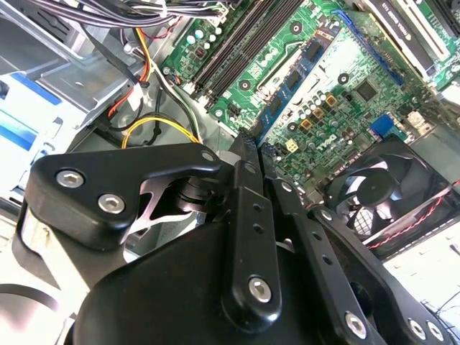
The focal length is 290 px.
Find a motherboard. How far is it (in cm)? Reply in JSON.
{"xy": [325, 78], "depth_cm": 30.1}
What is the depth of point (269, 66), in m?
0.298
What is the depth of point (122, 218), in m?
0.071
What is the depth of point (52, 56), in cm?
19.2
